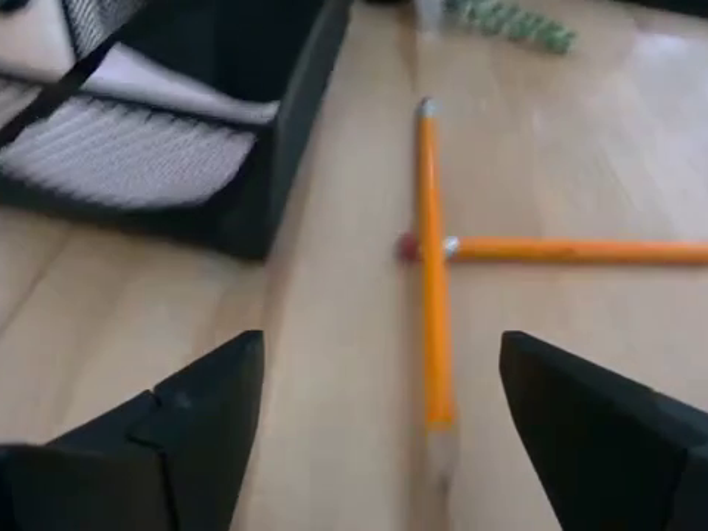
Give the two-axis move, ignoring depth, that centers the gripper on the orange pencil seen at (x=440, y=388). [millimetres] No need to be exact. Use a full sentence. Move 19 millimeters to the right and 22 millimeters down to align with the orange pencil seen at (x=440, y=388).
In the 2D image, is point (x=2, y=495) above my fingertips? No.
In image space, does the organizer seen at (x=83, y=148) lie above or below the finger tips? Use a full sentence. In the picture, the organizer seen at (x=83, y=148) is above the finger tips.
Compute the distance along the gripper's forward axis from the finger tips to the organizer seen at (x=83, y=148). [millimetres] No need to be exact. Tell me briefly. About 45 millimeters, forward only.
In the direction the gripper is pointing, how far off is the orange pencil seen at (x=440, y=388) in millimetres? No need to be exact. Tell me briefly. 16 millimeters more.
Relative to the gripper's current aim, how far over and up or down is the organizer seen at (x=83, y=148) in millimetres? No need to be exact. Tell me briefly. Translate 84 millimeters to the left and 40 millimeters up.
